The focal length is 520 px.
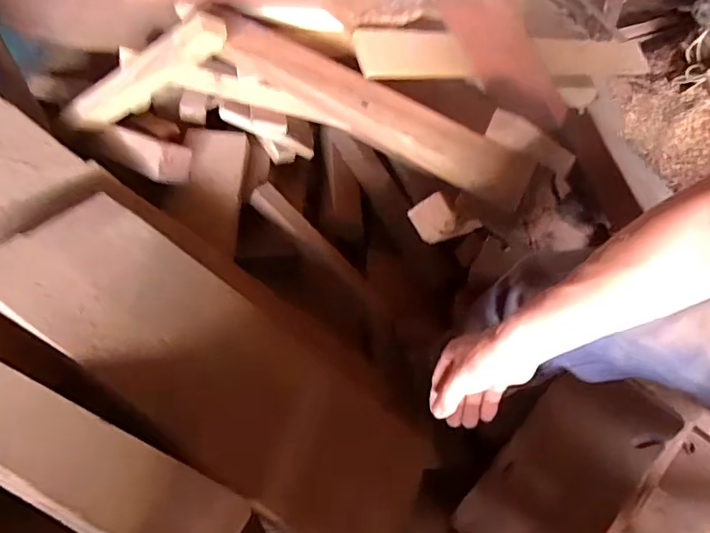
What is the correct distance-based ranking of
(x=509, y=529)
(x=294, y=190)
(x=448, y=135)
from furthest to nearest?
(x=294, y=190)
(x=509, y=529)
(x=448, y=135)

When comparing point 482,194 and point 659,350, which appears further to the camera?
point 482,194

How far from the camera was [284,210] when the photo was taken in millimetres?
1128

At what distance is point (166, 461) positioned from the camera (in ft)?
2.308

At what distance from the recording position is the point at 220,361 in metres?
0.870

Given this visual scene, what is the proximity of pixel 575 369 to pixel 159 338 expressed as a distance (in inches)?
23.94

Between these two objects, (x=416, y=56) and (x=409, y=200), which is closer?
(x=416, y=56)

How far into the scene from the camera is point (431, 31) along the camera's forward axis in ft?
2.827

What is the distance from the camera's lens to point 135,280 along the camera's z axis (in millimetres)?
862

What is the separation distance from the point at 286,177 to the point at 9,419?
0.721 m

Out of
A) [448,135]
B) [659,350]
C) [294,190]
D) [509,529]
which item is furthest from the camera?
[294,190]

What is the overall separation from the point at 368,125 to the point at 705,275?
624 mm

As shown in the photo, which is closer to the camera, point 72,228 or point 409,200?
point 72,228

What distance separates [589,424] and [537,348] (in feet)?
1.548

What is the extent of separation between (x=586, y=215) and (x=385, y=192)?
1.759 ft

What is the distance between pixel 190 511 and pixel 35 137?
0.731 meters

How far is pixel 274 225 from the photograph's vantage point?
3.694 feet

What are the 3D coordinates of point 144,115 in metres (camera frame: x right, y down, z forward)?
(-0.482, -0.360, 1.222)

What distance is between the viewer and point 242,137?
1.156 m

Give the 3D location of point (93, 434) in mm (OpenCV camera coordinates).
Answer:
(-322, 204, 714)

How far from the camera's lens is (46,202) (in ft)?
3.113

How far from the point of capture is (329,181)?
1287 mm

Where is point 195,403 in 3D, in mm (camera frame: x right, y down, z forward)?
(-234, 199, 837)
